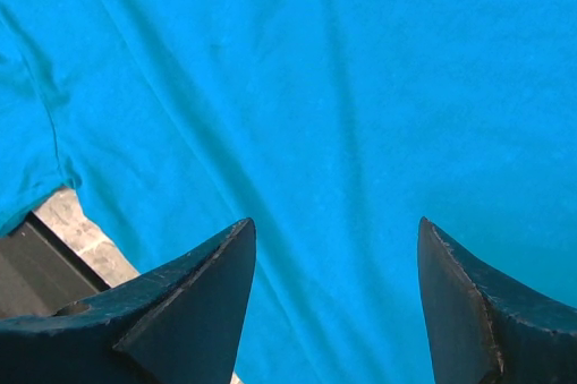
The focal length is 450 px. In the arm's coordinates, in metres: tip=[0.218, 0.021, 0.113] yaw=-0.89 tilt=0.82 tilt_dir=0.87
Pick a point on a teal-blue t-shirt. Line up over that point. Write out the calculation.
Teal-blue t-shirt: pixel (334, 76)
Where the gripper would land: (380, 195)
Gap right in the image ≈ -0.026 m
Gap up in the image ≈ 0.067 m
Image right, in the arm's axes = (cos(yaw), sin(yaw)) = (cos(-0.89), sin(-0.89)) = (0.629, -0.777)
Image up, in the arm's axes = (-sin(yaw), cos(yaw)) = (0.777, 0.629)
Move = gap right × image right + gap up × image up = -0.026 × (0.629, -0.777) + 0.067 × (0.777, 0.629) = (0.036, 0.062) m
Target = tip + move = (0.218, 0.021) + (0.036, 0.062) = (0.254, 0.083) m
Distance to move = √(0.036² + 0.062²) = 0.072 m
Lined up to begin with (within 0.02 m)? 0.072 ≥ 0.02, so no
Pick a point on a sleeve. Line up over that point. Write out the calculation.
Sleeve: pixel (19, 176)
Where the gripper would land: (380, 195)
Gap right in the image ≈ -0.244 m
Gap up in the image ≈ 0.007 m
Image right, in the arm's axes = (cos(yaw), sin(yaw)) = (cos(-0.89), sin(-0.89)) = (0.629, -0.777)
Image up, in the arm's axes = (-sin(yaw), cos(yaw)) = (0.777, 0.629)
Move = gap right × image right + gap up × image up = -0.244 × (0.629, -0.777) + 0.007 × (0.777, 0.629) = (-0.148, 0.194) m
Target = tip + move = (0.218, 0.021) + (-0.148, 0.194) = (0.070, 0.215) m
Distance to move = √((-0.148)² + 0.194²) = 0.244 m
Lined up to begin with (within 0.02 m)? 0.244 ≥ 0.02, so no
